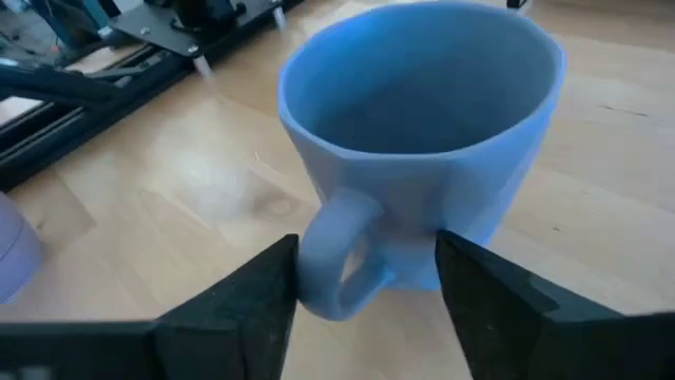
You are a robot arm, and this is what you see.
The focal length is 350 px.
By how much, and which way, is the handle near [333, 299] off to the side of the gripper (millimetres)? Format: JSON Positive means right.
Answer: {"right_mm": -11}
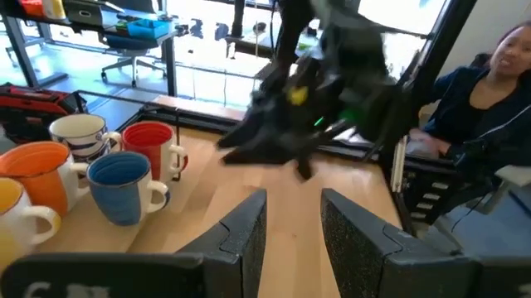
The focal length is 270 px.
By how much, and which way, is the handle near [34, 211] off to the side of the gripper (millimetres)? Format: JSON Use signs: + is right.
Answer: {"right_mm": -310}
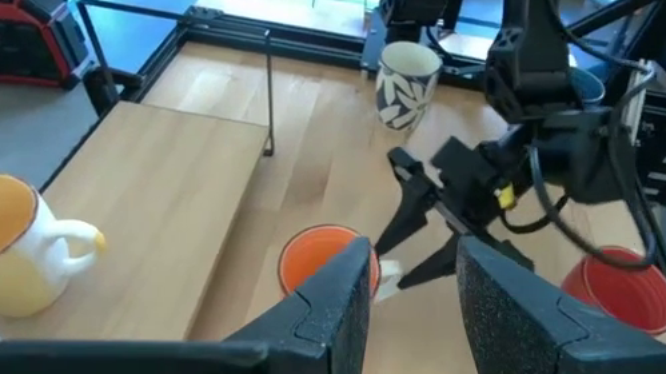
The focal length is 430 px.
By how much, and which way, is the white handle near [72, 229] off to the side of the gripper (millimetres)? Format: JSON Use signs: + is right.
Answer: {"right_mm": -242}
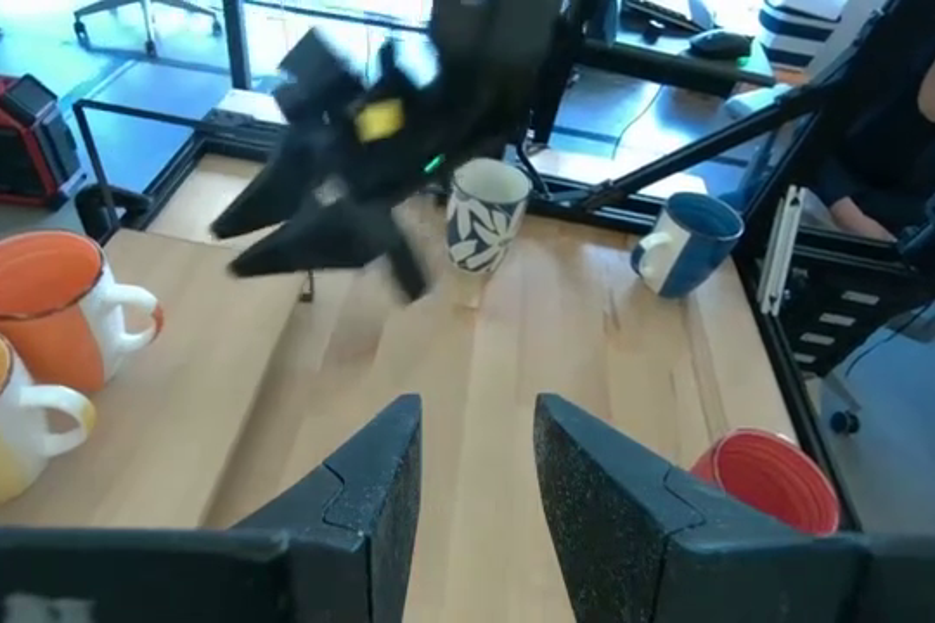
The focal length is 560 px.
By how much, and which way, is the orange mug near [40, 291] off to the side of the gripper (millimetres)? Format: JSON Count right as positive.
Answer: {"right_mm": -283}
